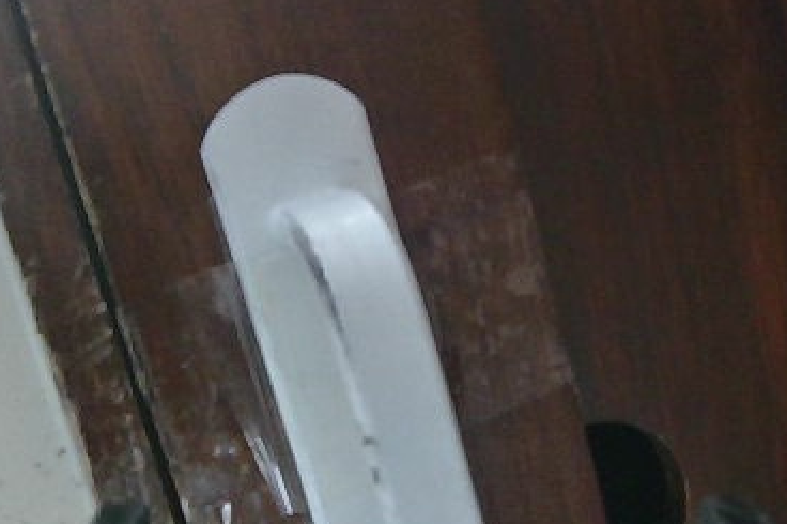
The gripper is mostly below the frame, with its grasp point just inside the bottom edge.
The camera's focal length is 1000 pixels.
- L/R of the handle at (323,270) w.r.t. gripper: Left.
